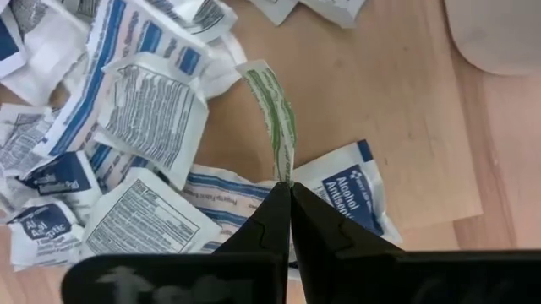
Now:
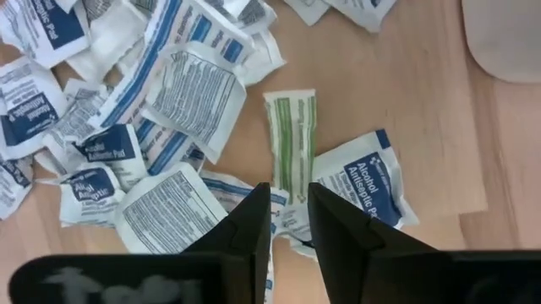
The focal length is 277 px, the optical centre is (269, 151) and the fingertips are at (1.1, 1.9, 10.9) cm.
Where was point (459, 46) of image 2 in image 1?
[443, 38]
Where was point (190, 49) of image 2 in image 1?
[140, 62]
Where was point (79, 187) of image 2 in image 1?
[31, 225]
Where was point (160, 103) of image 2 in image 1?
[114, 125]
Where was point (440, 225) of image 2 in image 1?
[432, 235]
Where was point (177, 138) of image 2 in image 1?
[138, 163]
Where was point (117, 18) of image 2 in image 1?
[54, 29]
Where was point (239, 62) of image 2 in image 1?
[197, 73]
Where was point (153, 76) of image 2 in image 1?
[103, 94]
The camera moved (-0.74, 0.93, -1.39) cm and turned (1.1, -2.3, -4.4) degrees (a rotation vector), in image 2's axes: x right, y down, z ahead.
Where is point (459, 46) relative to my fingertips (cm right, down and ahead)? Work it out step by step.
In image 1: (443, 38)
Lens distortion: small
With the camera's turn undone = (443, 38) rotated by (-1.1, 2.3, 4.4) degrees = (466, 56)
Parallax in y = 56 - 46 = 10 px
Pixels from centre = 56 - 151 = -95 px
Depth = (focal length · move down - pixels from centre · move ahead) / parallax = (277 · 0.93 - (-95) · (-1.39)) / 10 = (257.61 - 132.05) / 10 = 125.56 / 10 = 12.6 cm
Right of the camera ≈ 8.8 cm
Down from the camera ≈ -4.9 cm
Offset = (right, down, depth) - fingertips = (8.8, -4.9, 12.6) - (1.1, 1.9, 10.9) = (7.7, -6.8, 1.7) cm
Between the fingers? no
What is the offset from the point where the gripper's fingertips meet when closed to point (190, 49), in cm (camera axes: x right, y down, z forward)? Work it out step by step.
In image 1: (140, 62)
Lens distortion: small
With the camera's turn undone = (140, 62) rotated by (-1.1, 2.3, 4.4) degrees = (161, 60)
Parallax in x = 161 - 190 = -29 px
Pixels from centre = 161 - 269 = -108 px
Depth = (focal length · move right - pixels from centre · move ahead) / parallax = (277 · (-0.74) - (-108) · (-1.39)) / (-29) = (-204.98 - 150.12) / (-29) = -355.1 / (-29) = 12.2 cm
Right of the camera = (x - centre x) · depth / focal length = (190 - 269) · 12.2 / 277 = -3.5 cm
Down from the camera = (y - centre y) · depth / focal length = (49 - 151) · 12.2 / 277 = -4.5 cm
Offset = (right, down, depth) - fingertips = (-3.5, -4.5, 12.2) - (1.1, 1.9, 10.9) = (-4.6, -6.4, 1.3) cm
Between the fingers? no
